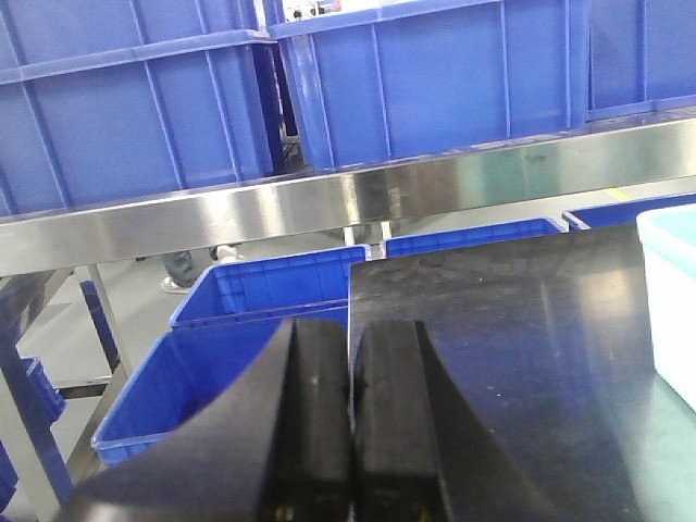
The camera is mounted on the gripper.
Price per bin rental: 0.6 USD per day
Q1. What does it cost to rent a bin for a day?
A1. Renting a bin costs 0.6 USD per day.

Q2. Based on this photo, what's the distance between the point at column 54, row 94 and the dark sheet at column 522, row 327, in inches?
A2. 20.9

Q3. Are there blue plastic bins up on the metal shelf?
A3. Yes, blue plastic bins are standing on the metal shelf.

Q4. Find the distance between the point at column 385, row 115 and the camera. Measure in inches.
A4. 23.5

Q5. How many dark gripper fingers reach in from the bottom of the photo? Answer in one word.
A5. Two

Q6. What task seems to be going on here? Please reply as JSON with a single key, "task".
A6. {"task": "unclear, but possibly sorting or picking items at a workstation with plastic bins"}

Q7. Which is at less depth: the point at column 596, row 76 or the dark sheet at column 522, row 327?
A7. dark sheet at column 522, row 327

